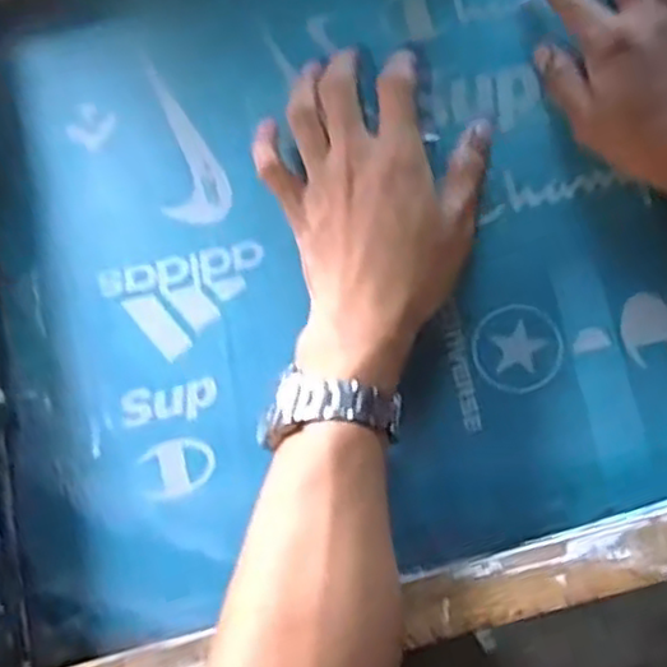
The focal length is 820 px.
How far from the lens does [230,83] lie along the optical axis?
0.494 metres

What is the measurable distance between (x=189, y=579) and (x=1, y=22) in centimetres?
34.8

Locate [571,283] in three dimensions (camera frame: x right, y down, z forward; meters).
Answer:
(0.130, -0.027, 0.431)

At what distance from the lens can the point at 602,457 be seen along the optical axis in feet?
1.324

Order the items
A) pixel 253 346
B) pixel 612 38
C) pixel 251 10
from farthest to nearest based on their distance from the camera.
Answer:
pixel 251 10
pixel 253 346
pixel 612 38

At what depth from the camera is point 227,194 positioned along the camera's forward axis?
477 mm

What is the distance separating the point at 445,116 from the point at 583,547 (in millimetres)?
251

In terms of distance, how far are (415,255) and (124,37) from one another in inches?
9.41

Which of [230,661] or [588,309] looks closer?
[230,661]

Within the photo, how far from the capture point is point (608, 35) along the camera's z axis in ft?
1.332

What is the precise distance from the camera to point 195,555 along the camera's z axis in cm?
42.9

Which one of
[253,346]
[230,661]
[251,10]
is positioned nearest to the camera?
[230,661]

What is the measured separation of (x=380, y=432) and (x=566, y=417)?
10.7cm

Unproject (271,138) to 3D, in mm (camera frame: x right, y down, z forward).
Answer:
(-31, -105, 455)

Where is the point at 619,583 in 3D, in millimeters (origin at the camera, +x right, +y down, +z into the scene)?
(130, 114, 353)

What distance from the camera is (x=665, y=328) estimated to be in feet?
1.358

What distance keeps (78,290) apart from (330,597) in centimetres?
23.9

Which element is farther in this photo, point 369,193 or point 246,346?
point 246,346

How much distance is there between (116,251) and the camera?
1.573ft

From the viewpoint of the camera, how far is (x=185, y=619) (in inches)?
16.55

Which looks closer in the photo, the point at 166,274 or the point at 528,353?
the point at 528,353

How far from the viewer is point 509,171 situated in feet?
1.481

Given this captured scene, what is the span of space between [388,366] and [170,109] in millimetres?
216
